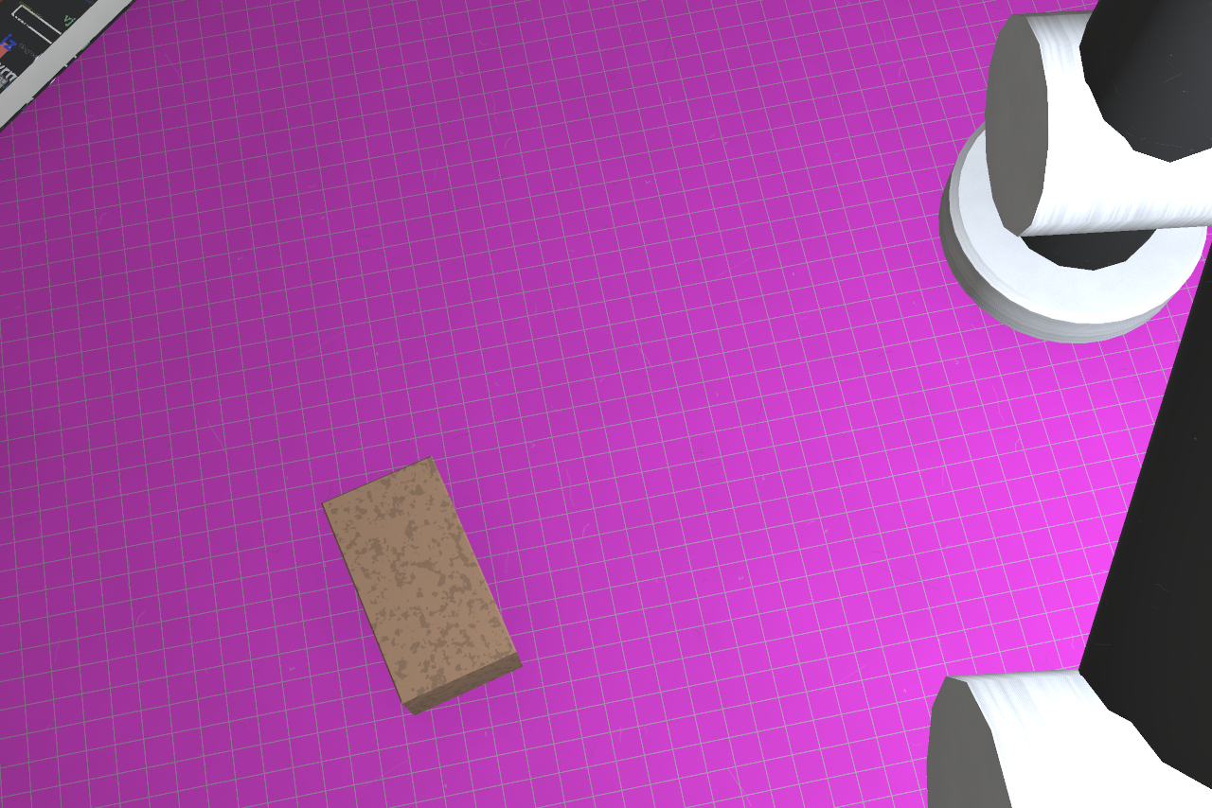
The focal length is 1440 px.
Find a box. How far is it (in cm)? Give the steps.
Pixel: (420, 587)
Edges: (374, 481), (465, 692)
Span in the image = sqrt((465 - 374)**2 + (692 - 481)**2) = 230 px
True span ~ 10.8 cm
Depth = focal length * true span / span in the image = 1440 * 10.8 / 230 = 67.6 cm
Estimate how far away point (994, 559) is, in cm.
71.0
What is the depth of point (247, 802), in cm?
67.7
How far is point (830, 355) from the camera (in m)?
0.75
